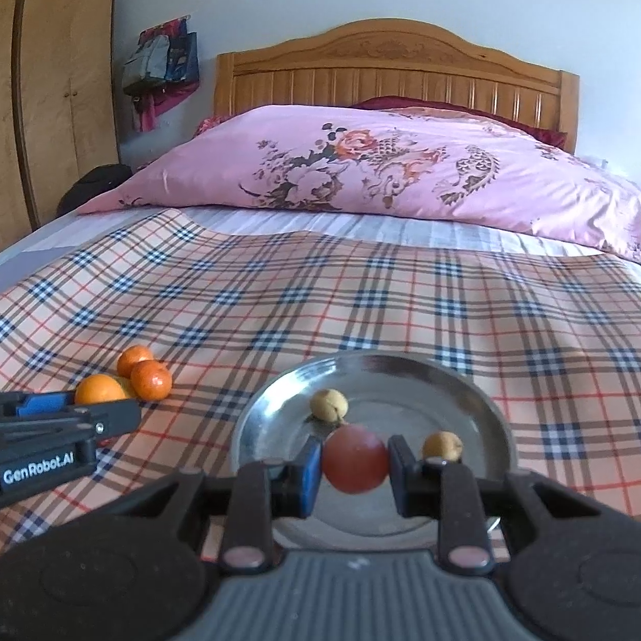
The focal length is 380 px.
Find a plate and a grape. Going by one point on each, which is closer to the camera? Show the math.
Plate: pixel (412, 397), depth ≈ 34.5 cm
Grape: pixel (355, 457), depth ≈ 13.4 cm
Comparison: 13.4 < 34.5
Answer: grape
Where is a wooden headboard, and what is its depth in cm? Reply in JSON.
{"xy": [344, 66], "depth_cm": 157.8}
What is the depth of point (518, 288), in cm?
49.2
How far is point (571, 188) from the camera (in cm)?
81.3
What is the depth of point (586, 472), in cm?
27.2
